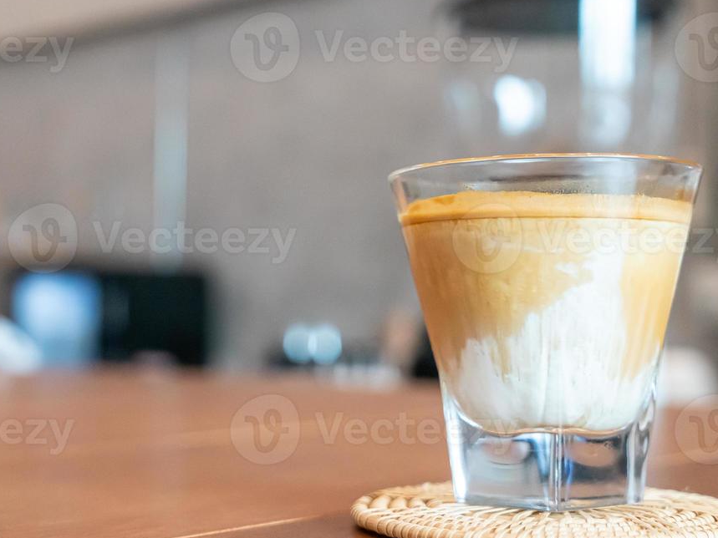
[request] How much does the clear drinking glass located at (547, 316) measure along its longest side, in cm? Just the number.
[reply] 9.4
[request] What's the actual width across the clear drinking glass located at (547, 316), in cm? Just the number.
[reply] 6.5
